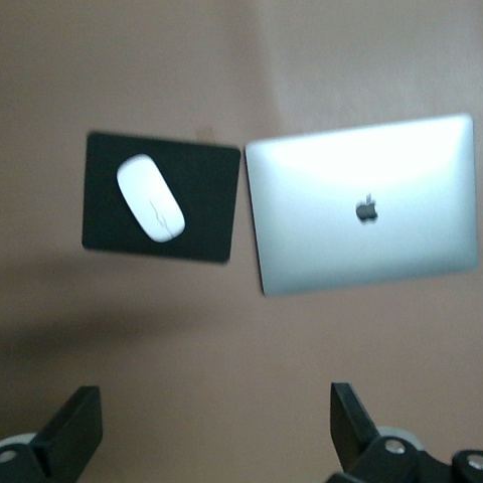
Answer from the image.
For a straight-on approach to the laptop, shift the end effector 7 inches right and 3 inches up.
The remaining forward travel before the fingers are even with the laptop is 15 inches.
